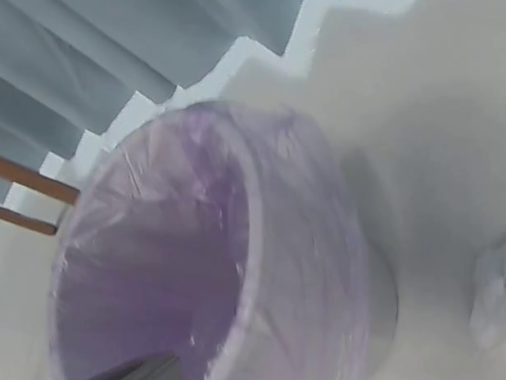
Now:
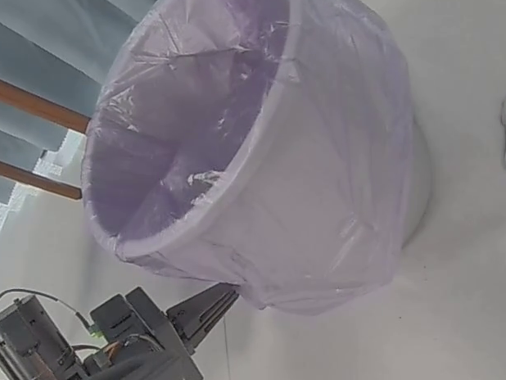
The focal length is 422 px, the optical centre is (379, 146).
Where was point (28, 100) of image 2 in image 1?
[0, 165]
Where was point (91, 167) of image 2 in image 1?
[56, 309]
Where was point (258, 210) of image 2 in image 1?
out of view
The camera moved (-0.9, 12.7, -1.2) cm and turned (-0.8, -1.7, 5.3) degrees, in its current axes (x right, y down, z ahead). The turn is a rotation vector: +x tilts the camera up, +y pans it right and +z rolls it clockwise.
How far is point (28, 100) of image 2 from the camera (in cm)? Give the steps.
In image 1: (0, 165)
Lens distortion: too large to triangulate
Depth ≈ 46.7 cm
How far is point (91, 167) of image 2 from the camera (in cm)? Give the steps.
In image 1: (56, 309)
Lens distortion: too large to triangulate
Depth ≈ 28.3 cm
